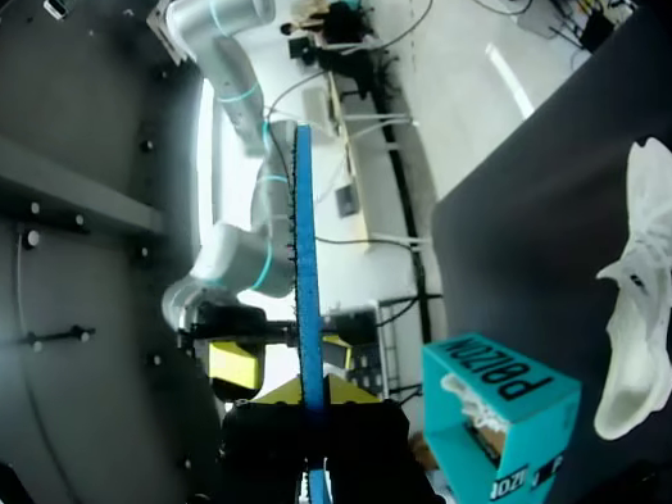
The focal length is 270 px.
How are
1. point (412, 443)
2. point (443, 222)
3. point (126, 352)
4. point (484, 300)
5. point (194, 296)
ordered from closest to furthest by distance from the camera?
point (194, 296), point (484, 300), point (443, 222), point (126, 352), point (412, 443)

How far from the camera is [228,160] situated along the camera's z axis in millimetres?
3279

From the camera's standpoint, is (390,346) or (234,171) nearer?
(390,346)

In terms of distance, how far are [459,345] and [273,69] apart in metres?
4.517

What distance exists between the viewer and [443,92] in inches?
72.54

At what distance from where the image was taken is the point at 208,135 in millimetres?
3113

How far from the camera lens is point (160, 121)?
300.5 centimetres

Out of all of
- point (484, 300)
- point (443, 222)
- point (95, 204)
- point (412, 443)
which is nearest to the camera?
point (484, 300)

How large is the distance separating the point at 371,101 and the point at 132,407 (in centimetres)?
471.8

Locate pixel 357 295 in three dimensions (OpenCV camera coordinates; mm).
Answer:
(243, 496, 3061)

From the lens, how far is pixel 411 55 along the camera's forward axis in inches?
83.66

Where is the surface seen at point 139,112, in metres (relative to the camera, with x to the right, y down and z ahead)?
(-2.524, -1.924, 2.513)

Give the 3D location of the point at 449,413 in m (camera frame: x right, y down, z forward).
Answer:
(0.329, 0.445, 0.615)

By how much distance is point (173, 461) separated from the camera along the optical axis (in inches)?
80.73

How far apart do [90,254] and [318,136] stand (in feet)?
9.932

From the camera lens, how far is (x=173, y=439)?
2230 millimetres

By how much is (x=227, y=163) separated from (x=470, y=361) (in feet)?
11.715

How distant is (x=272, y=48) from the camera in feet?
11.930

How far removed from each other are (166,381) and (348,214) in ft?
9.610

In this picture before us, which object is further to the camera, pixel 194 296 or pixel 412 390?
pixel 412 390

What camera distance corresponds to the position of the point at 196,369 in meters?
2.850

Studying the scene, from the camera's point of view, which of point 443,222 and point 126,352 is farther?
point 126,352

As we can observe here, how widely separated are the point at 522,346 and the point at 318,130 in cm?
353.3
